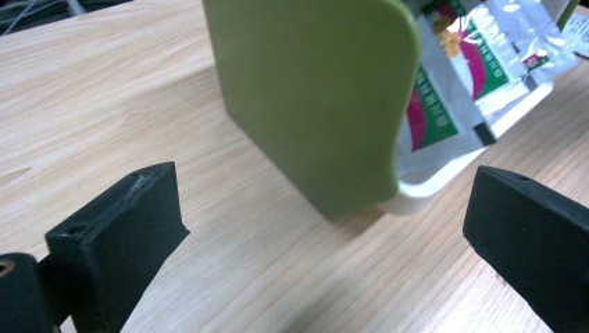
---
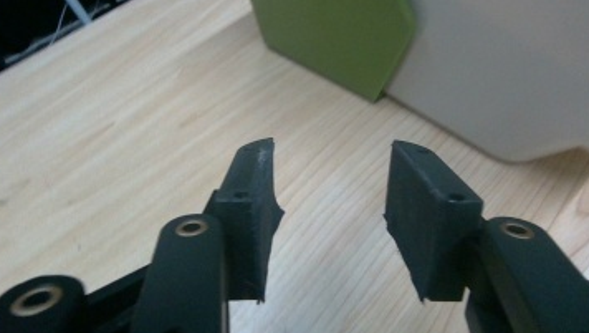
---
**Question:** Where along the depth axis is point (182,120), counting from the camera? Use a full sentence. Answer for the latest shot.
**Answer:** The z-distance from the camera to point (182,120) is 0.270 m.

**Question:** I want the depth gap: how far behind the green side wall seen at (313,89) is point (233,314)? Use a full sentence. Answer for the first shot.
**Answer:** The extra depth of point (233,314) over the green side wall seen at (313,89) is 0.027 m.

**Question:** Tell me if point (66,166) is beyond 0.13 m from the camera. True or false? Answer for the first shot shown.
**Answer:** true

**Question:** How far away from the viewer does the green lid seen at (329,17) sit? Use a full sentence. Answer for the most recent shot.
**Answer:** The camera's distance to the green lid seen at (329,17) comes out to 0.210 m.

